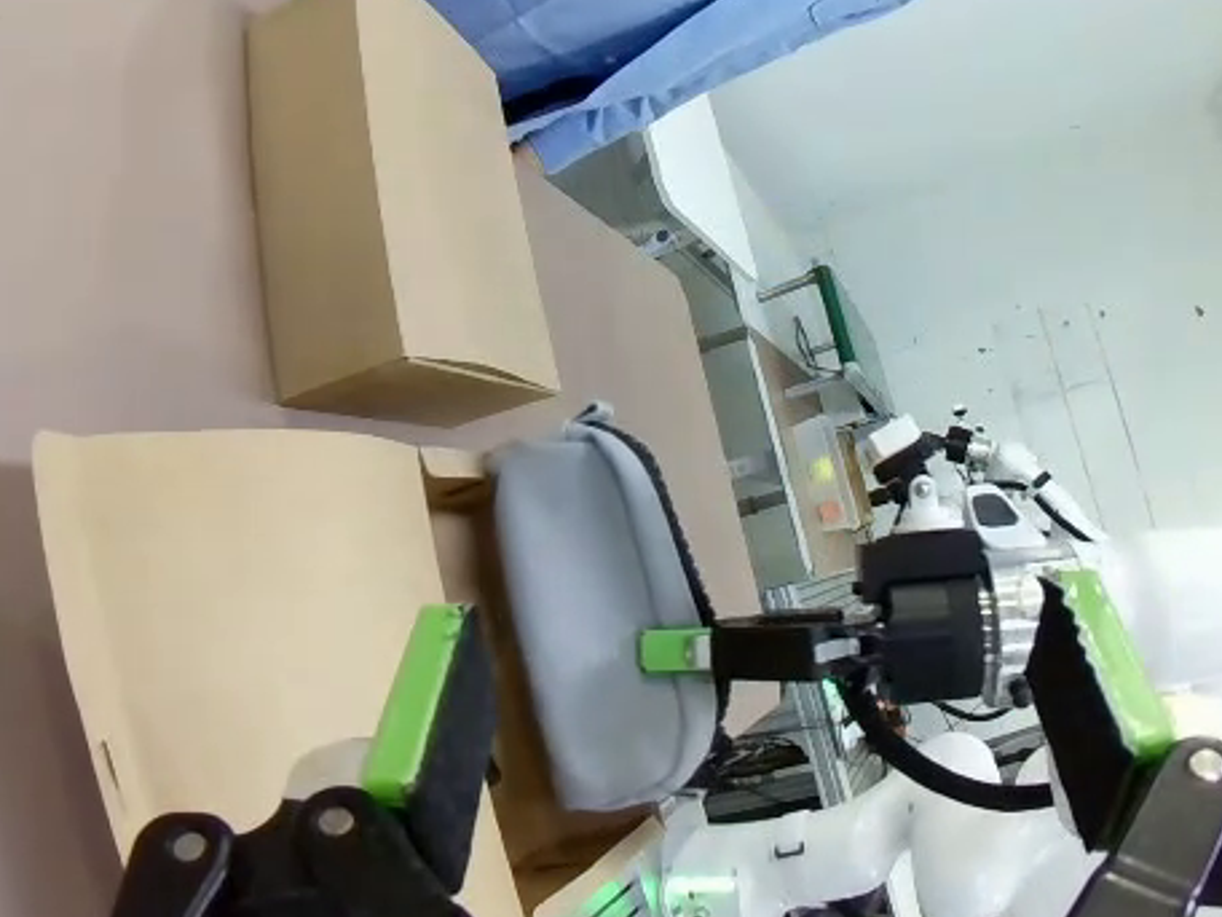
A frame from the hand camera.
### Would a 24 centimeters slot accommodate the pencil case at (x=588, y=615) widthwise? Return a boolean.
true

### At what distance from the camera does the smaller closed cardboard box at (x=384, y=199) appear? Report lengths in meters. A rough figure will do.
~0.47 meters

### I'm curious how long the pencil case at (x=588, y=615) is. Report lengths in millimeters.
~203 millimeters

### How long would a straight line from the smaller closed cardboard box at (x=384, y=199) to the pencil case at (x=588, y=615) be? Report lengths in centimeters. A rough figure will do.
~24 centimeters

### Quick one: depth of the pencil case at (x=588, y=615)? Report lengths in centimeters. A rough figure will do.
~49 centimeters

